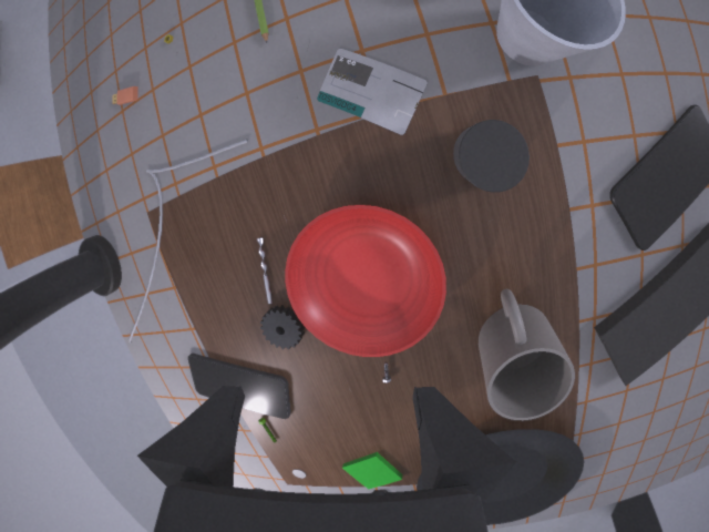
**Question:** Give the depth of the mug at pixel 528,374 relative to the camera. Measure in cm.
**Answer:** Close to 30.9cm.

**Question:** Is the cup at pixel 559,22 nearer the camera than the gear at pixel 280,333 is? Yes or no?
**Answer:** Yes

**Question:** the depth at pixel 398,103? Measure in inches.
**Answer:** Somewhere near 10.7in.

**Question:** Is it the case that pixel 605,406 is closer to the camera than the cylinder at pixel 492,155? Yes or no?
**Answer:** No

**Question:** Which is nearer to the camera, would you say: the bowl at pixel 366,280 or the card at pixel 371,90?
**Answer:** the card

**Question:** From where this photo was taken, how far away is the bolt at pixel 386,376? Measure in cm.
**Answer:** I'd estimate 36.0cm.

